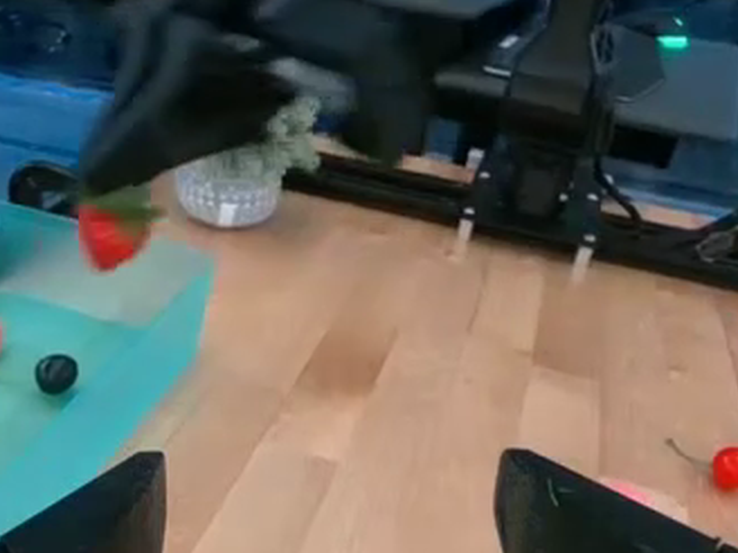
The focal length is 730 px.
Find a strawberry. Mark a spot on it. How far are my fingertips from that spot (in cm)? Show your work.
Where the fingertips would meet: at (332, 491), depth: about 11.0 cm
Strawberry: at (115, 214), depth: about 30.5 cm
Ahead = object depth - fingertip depth = 30.5 - 11.0 = 19.5 cm
Right of the fingertips: about -7.2 cm
Down from the fingertips: about -8.2 cm
Straight-line distance = sqrt(ahead^2 + right^2 + down^2) = sqrt(19.5^2 + (-7.2)^2 + (-8.2)^2) = 22.3 cm
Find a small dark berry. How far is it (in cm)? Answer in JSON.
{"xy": [57, 369], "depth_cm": 42.9}
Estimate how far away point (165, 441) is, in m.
0.415
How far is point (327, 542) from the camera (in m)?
0.363
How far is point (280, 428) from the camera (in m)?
0.432
